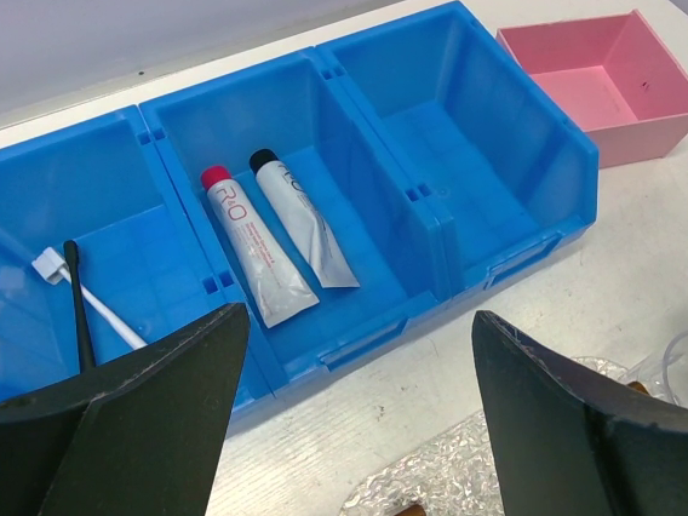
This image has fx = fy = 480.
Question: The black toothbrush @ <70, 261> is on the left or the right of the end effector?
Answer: Left

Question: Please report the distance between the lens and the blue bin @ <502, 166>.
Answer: 47.6 centimetres

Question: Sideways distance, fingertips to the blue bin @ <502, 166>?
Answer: Right by 12.8 centimetres

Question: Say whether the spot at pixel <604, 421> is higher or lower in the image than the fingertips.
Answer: Lower

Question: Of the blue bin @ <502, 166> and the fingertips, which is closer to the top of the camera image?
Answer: The blue bin @ <502, 166>

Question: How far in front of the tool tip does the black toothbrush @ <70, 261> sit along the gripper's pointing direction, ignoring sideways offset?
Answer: 16.7 centimetres

